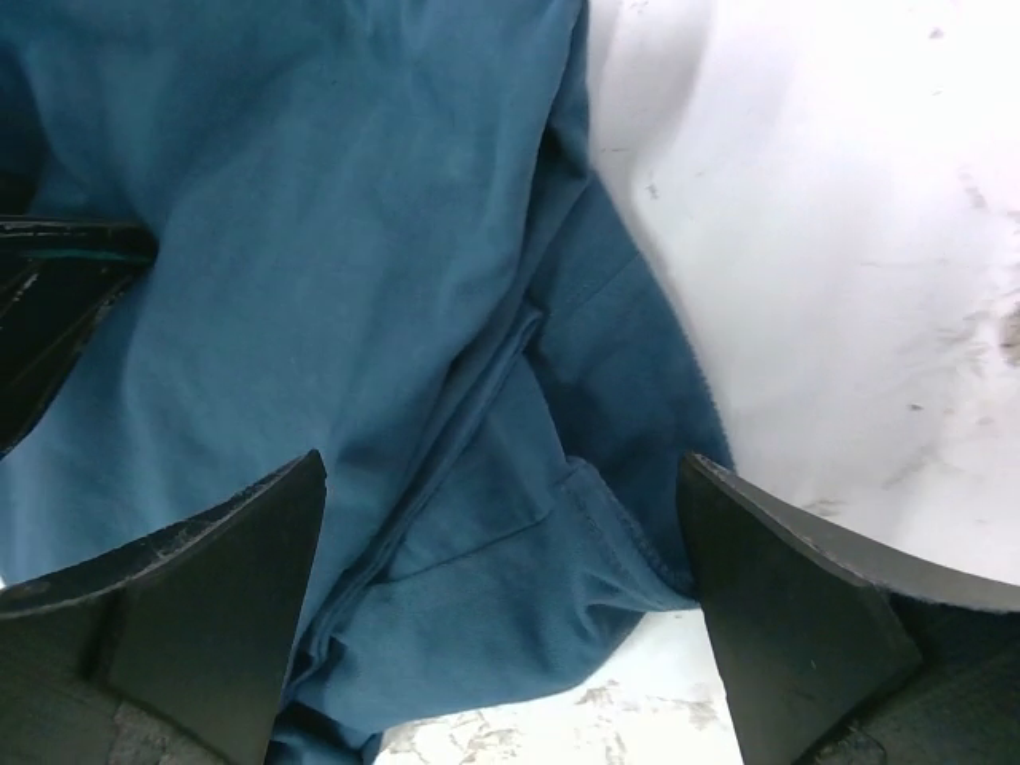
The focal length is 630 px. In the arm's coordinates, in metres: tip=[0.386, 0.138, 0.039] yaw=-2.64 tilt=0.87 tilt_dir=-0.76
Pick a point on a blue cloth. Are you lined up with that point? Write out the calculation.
Blue cloth: pixel (402, 286)
Going straight down, the gripper lands at: (520, 459)
Error right in the picture ≈ -0.026 m
Error up in the picture ≈ 0.045 m
Picture right, in the arm's axes = (cos(yaw), sin(yaw)) = (cos(-2.64), sin(-2.64)) = (-0.877, -0.481)
Picture up, in the arm's axes = (-sin(yaw), cos(yaw)) = (0.481, -0.877)
Move = error right × picture right + error up × picture up = -0.026 × (-0.877, -0.481) + 0.045 × (0.481, -0.877) = (0.044, -0.027) m
Target = tip + move = (0.386, 0.138) + (0.044, -0.027) = (0.430, 0.111) m
Distance to move = √(0.044² + (-0.027)²) = 0.052 m
Lined up (within 0.02 m)? 0.052 ≥ 0.02, so no
